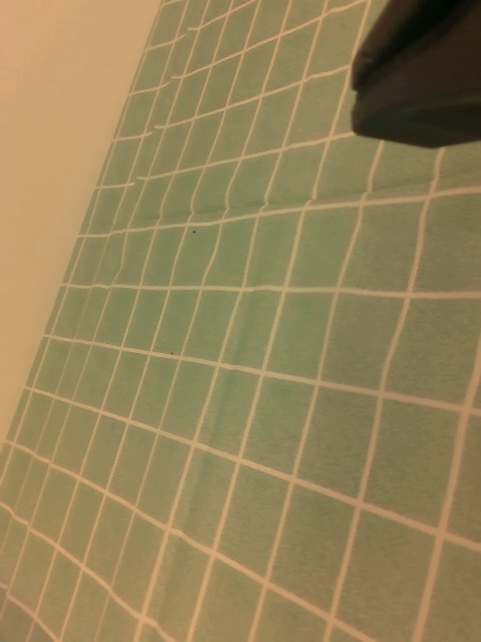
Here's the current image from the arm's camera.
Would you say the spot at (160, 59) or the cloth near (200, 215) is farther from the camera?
The spot at (160, 59)
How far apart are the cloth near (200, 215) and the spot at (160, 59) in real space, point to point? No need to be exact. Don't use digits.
Twenty-seven centimetres
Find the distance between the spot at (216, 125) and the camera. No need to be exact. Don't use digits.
Fifty-three centimetres
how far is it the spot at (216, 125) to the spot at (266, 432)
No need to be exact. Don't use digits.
Thirty centimetres
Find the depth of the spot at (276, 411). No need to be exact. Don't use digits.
Thirty-six centimetres
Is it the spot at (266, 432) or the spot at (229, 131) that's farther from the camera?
The spot at (229, 131)
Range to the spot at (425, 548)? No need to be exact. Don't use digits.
Twenty-seven centimetres
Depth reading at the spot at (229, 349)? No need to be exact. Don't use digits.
Forty-one centimetres
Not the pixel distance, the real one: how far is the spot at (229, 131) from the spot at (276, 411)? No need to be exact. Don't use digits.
Twenty-six centimetres
